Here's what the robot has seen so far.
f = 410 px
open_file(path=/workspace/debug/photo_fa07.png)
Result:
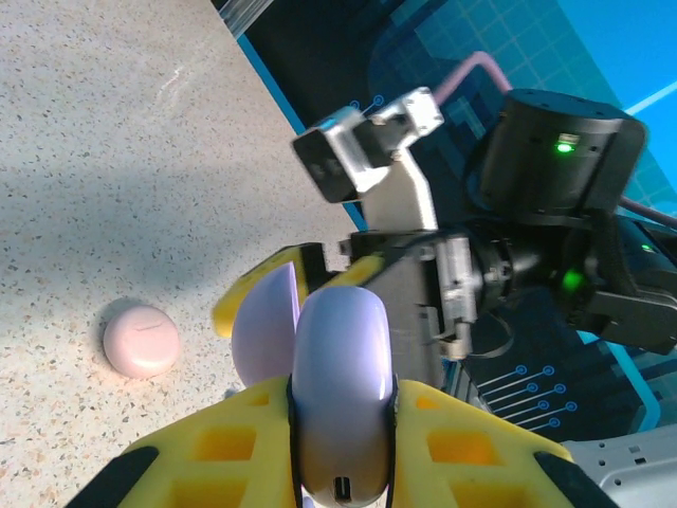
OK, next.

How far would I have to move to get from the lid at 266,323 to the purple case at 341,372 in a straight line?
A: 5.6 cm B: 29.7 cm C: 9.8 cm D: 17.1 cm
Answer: A
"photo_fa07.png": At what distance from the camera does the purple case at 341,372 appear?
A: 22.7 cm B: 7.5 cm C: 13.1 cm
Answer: B
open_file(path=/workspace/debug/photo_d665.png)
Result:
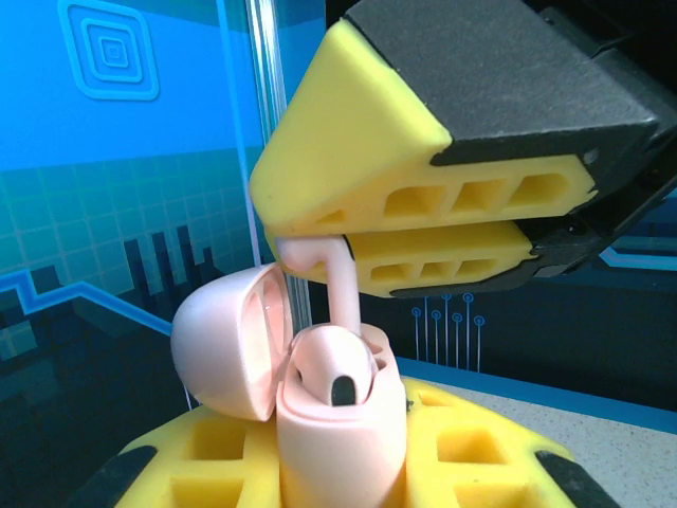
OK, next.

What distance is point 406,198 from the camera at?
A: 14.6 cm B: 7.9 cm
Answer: B
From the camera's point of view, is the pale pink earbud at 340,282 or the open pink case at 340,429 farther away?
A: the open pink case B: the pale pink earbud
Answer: B
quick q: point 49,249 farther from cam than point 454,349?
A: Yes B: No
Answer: B
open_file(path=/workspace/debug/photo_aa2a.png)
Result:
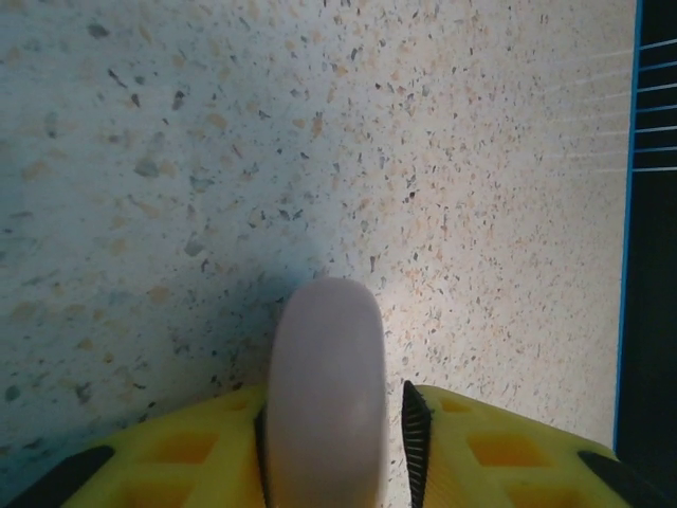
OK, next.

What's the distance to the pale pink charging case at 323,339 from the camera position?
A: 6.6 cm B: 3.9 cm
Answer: A
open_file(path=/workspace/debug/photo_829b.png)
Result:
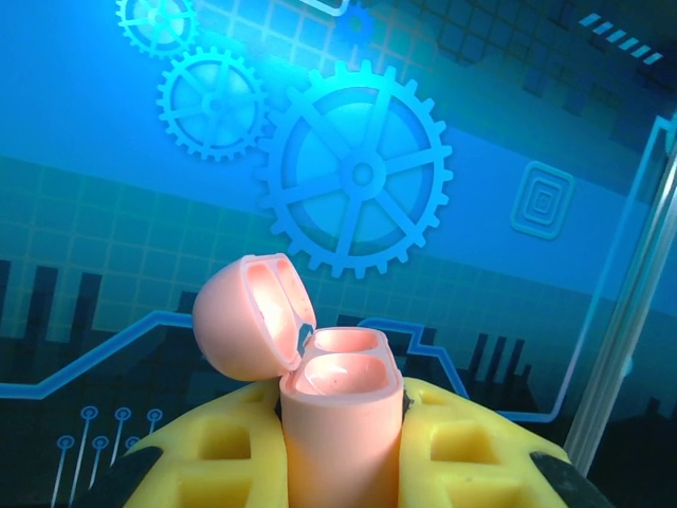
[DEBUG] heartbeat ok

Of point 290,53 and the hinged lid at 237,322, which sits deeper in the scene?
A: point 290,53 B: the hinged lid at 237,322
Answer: A
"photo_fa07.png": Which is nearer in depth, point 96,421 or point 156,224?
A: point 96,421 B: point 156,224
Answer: A
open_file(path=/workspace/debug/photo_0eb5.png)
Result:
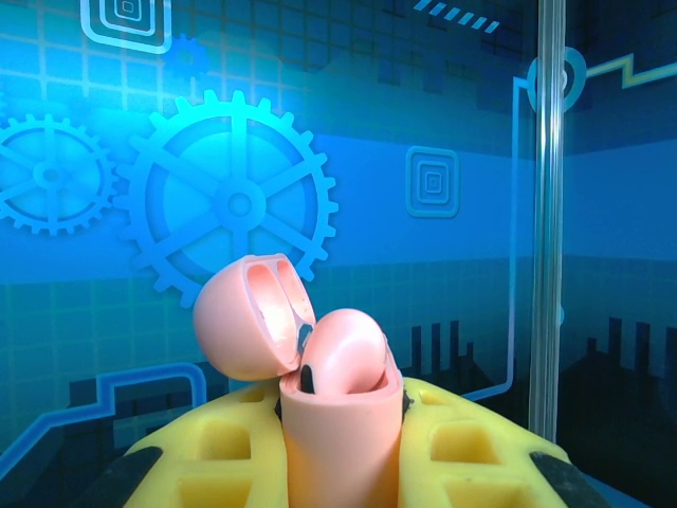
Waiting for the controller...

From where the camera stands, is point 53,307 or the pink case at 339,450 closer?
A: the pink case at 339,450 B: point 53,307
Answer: A
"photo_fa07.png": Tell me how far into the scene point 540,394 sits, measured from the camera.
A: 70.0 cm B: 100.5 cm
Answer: A
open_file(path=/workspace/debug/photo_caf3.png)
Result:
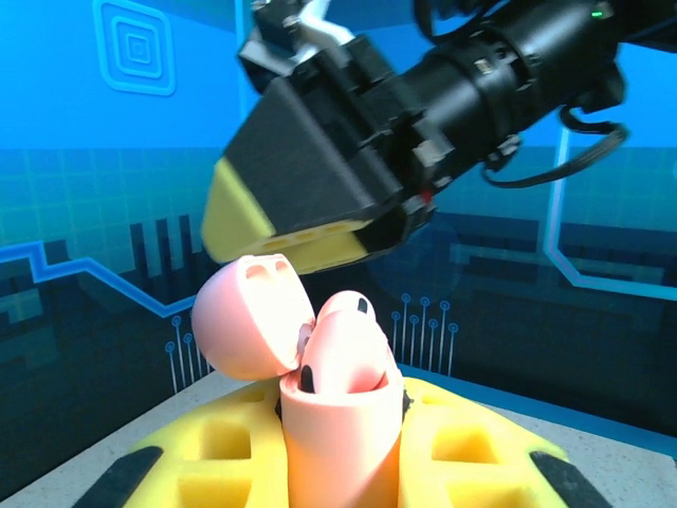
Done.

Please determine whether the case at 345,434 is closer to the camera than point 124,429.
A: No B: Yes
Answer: B
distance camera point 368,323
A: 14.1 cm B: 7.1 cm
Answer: B
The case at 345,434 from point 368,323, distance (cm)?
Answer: 1.9 cm
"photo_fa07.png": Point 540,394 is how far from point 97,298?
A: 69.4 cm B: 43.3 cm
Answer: A
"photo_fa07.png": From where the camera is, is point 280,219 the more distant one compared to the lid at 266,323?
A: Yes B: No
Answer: A
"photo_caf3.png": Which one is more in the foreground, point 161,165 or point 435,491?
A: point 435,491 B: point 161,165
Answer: A
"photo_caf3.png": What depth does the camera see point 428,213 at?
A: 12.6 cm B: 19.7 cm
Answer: B
